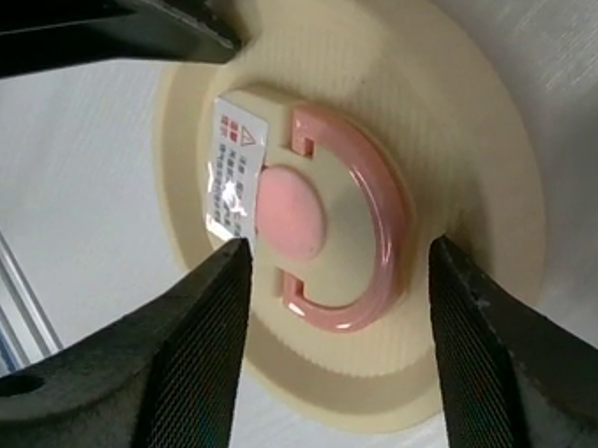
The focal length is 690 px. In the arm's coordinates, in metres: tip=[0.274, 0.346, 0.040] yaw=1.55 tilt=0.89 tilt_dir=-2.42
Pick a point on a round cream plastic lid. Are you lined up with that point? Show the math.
Round cream plastic lid: pixel (348, 53)
Going straight down, the gripper lands at: (359, 241)
Gap right in the picture: about -0.006 m
Gap up in the picture: about 0.041 m
Picture right, in the arm's axes = (cos(yaw), sin(yaw)) = (cos(1.55), sin(1.55)) = (0.021, 1.000)
Picture up, in the arm's axes = (-sin(yaw), cos(yaw)) = (-1.000, 0.021)
Move = gap right * picture right + gap up * picture up = -0.006 * (0.021, 1.000) + 0.041 * (-1.000, 0.021) = (-0.041, -0.005) m
Goal = tip + move = (0.274, 0.346) + (-0.041, -0.005) = (0.233, 0.341) m
Length of the move = sqrt((-0.041)^2 + (-0.005)^2) = 0.041 m
Lined up (within 0.02 m)? 0.041 >= 0.02, so no
